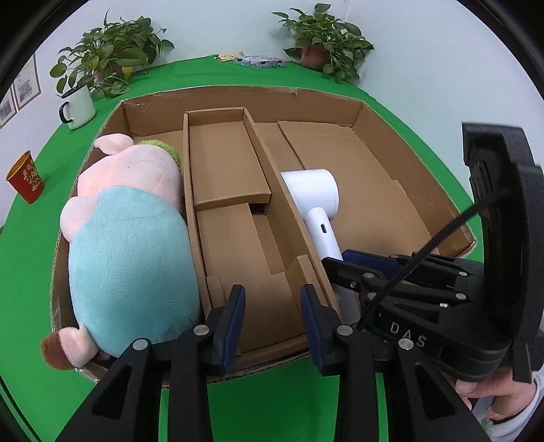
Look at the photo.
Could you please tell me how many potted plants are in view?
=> Two potted plants
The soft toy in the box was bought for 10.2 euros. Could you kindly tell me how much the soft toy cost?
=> 10.2 euros
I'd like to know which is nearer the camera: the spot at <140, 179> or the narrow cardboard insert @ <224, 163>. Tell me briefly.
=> Closer: the spot at <140, 179>
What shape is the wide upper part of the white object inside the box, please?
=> Roughly cylindrical
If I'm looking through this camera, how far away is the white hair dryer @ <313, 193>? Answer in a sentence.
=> It's about 7.7in away.
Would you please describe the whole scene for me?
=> A big open cardboard box sits on a bright green surface, holding a pink and light blue soft toy, a narrower piece of cardboard packaging and a white object that looks like a hair dryer. Leafy potted plants, a white mug and a reddish-orange cup stand around it in front of pale walls. A black gripper reaches in from the lower right, with part of a hand visible beside it.
